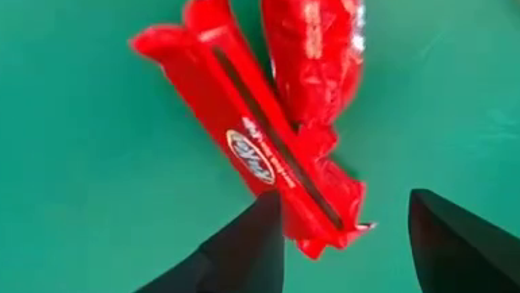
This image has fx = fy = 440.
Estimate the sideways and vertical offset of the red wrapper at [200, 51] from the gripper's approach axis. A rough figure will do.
You'd move 4 cm left and 4 cm up.

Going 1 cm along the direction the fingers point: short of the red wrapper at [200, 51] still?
yes

